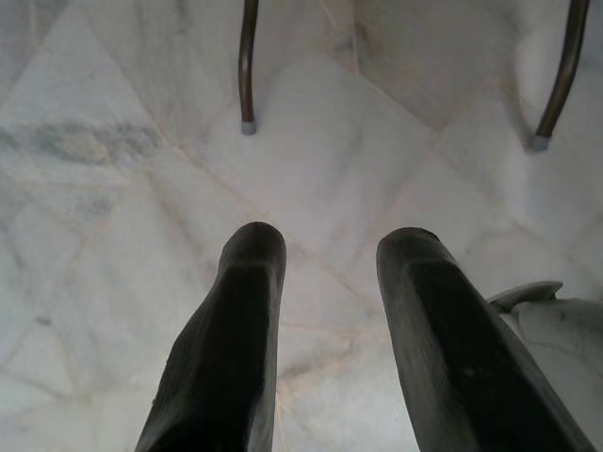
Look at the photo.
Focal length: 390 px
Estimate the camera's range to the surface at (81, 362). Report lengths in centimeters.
The depth is 65.4 centimeters.
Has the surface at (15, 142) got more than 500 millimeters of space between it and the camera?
Yes.
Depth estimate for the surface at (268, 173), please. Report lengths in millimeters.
Somewhere near 602 millimeters.
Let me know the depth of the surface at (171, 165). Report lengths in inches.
Maybe 24.6 inches.
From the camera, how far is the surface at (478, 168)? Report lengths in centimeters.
Around 55.4 centimeters.
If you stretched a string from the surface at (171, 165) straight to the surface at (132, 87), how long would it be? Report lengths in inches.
Approximately 5.9 inches.
